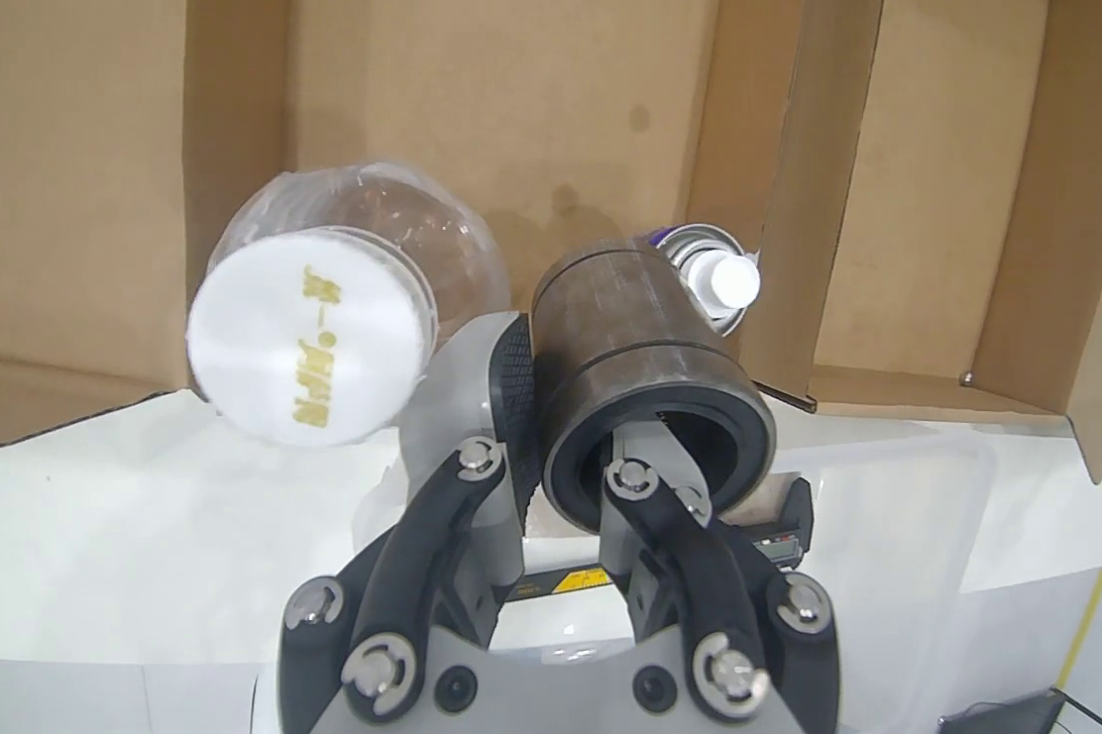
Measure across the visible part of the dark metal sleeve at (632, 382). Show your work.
Physical size ≈ 5.1 cm
Opposite edges: (534, 397), (741, 366)
Size in the image = sqrt((741 - 534)^2 + (397 - 366)^2) = 209 px
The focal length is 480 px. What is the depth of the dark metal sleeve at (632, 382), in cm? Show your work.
Distance = focal length * physical size / size in the image = 480 * 5.1 / 209 = 11.7 cm
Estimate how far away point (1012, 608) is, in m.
1.635
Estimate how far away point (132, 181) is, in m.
0.149
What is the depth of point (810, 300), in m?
0.229
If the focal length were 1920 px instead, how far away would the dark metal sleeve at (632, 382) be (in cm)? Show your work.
Distance = focal length * physical size / size in the image = 1920 * 5.1 / 209 = 46.9 cm
